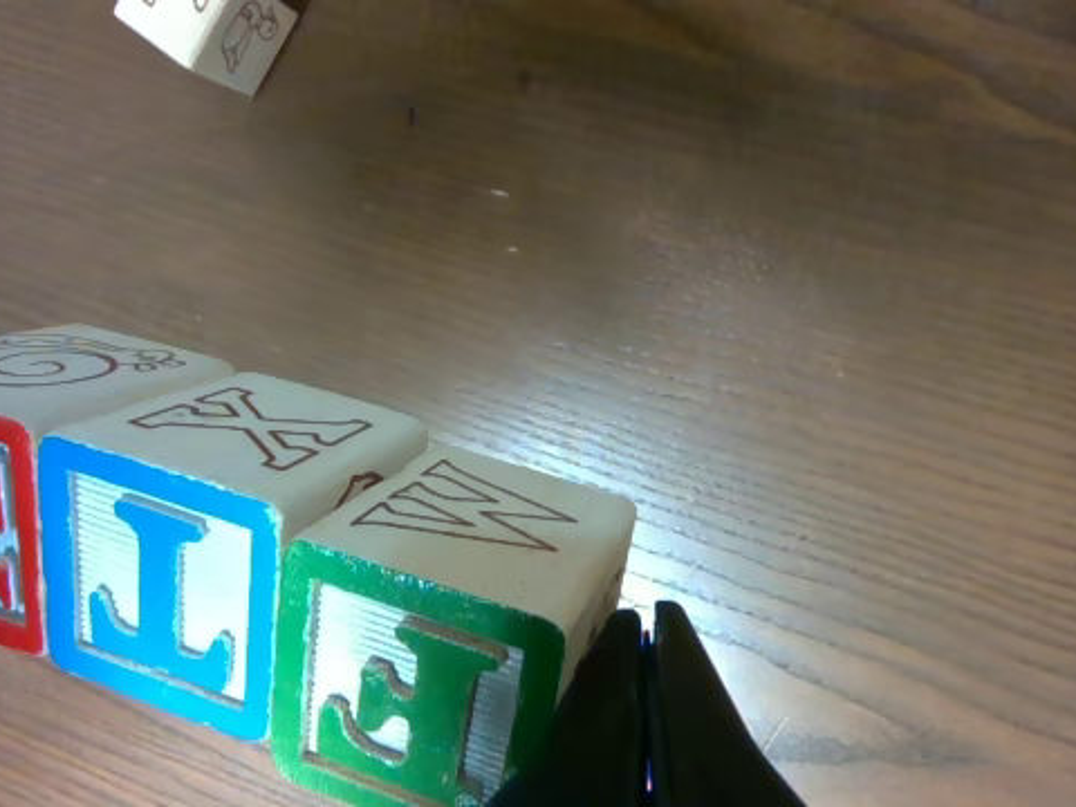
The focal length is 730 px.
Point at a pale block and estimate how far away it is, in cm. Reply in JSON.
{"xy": [193, 478], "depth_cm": 8.9}
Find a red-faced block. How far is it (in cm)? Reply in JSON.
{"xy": [14, 384], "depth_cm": 10.2}
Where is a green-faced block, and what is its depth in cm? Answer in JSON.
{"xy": [451, 581], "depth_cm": 8.3}
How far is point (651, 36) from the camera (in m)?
0.212
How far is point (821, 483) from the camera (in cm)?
21.9
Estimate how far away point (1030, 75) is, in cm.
19.8
